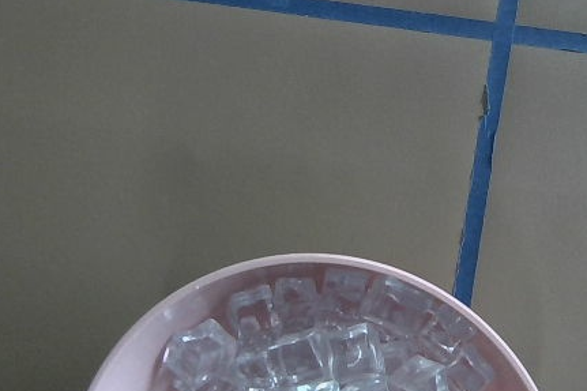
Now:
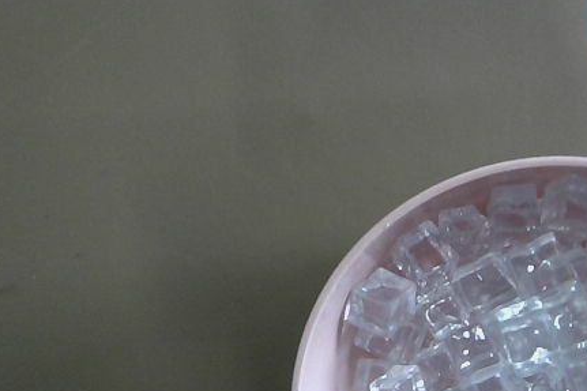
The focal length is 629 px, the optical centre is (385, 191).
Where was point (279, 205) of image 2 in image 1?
[147, 234]
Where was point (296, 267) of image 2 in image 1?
[149, 296]
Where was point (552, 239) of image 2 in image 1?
[364, 330]
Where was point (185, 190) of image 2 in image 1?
[62, 199]
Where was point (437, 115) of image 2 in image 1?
[312, 183]
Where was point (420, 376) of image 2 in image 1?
out of view
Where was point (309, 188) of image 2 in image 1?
[179, 225]
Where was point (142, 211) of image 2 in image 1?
[17, 211]
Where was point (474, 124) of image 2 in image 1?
[344, 200]
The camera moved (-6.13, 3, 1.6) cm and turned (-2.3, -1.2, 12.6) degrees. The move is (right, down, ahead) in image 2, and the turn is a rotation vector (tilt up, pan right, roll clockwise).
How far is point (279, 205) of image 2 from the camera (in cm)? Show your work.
In image 1: (147, 234)
Lens distortion: small
With the camera's turn undone = (147, 234) rotated by (2.3, 1.2, -12.6) degrees = (175, 258)
Disparity in x = 175 - 279 = -104 px
Pixels from centre = 175 - 385 = -210 px
Depth = (focal length × move right - pixels from centre × move ahead) / disparity = (629 × (-6.13) - (-210) × 1.6) / (-104) = (-3855.77 - (-336)) / (-104) = -3519.77 / (-104) = 33.8 cm
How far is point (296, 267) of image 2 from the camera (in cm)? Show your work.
In image 1: (149, 296)
Lens distortion: small
With the camera's turn undone = (149, 296) rotated by (2.3, 1.2, -12.6) degrees = (191, 316)
Disparity in x = 191 - 296 = -105 px
Pixels from centre = 191 - 385 = -194 px
Depth = (focal length × move right - pixels from centre × move ahead) / disparity = (629 × (-6.13) - (-194) × 1.6) / (-105) = (-3855.77 - (-310.4)) / (-105) = -3545.37 / (-105) = 33.8 cm
